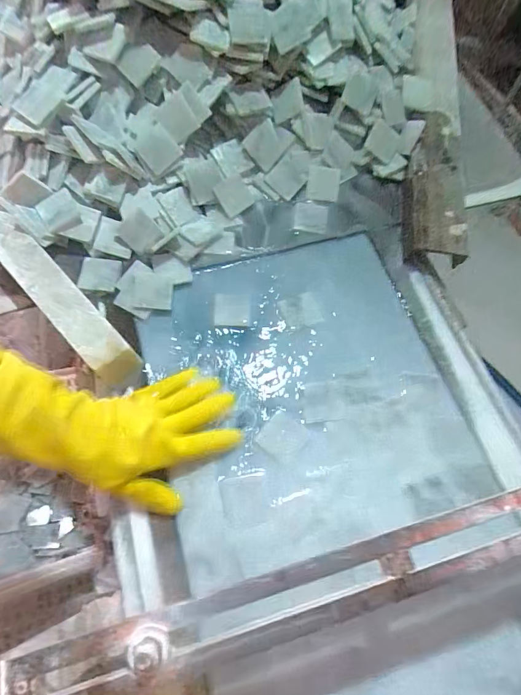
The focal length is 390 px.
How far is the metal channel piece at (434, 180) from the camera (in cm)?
58.6
